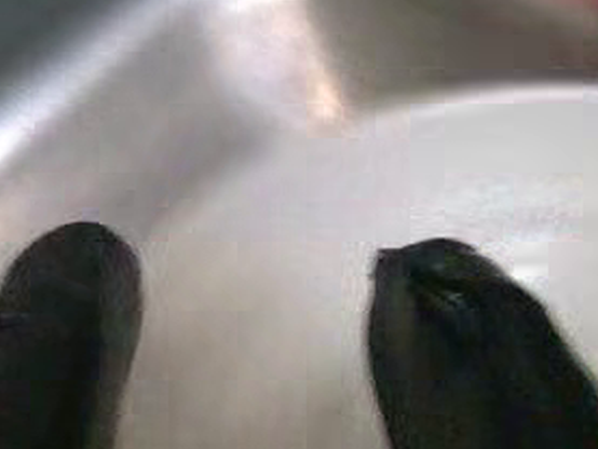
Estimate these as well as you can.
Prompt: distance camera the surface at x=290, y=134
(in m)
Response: I'd say 0.300 m.

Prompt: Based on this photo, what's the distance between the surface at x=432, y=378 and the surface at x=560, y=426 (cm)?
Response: approx 1.5 cm

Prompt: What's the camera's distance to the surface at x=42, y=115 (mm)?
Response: Its depth is about 312 mm.

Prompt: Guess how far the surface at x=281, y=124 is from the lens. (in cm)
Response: 30.5 cm, roughly.

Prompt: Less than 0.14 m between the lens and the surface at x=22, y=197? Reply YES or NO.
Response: NO

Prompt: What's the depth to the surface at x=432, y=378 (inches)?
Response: Around 3.3 in.

